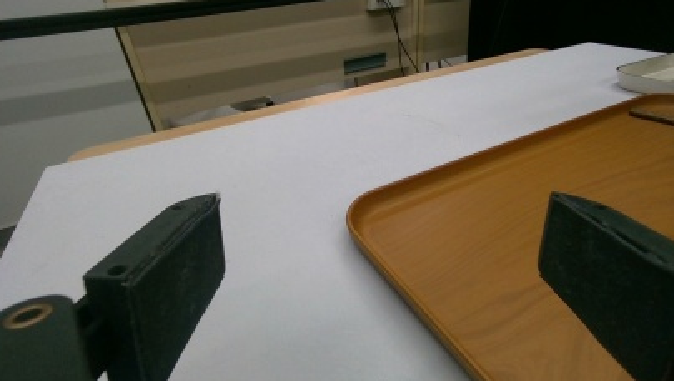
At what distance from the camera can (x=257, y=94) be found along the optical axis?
1426mm

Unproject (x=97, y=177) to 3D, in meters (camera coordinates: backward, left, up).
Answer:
(-0.326, 0.216, 0.012)

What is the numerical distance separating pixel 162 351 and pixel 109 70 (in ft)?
4.44

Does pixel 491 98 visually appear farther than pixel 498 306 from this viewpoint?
Yes

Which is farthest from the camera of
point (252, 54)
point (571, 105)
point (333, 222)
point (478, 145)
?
point (252, 54)

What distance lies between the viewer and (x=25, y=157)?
45.49 inches

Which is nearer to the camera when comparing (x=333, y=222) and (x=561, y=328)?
(x=561, y=328)

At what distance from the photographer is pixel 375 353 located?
6.28 inches

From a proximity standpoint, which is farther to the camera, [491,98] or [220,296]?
[491,98]

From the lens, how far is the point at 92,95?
3.798 feet

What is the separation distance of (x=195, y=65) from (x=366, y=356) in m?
1.34

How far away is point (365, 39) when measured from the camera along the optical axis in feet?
4.91

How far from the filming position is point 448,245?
0.21 metres

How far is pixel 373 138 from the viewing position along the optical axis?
34.9 centimetres

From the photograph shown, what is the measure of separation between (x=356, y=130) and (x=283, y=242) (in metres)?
0.18

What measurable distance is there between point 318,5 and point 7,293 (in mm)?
1379

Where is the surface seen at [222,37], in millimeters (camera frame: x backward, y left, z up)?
(-1276, 406, 543)

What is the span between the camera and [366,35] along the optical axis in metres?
1.49

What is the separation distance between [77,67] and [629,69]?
1.36 metres

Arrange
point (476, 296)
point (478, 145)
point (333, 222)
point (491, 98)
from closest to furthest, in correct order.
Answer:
point (476, 296), point (333, 222), point (478, 145), point (491, 98)

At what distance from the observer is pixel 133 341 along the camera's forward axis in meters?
0.06

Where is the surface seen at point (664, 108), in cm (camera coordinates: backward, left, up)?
(-34.6, -32.1, 8.0)

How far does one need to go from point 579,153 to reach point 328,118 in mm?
242
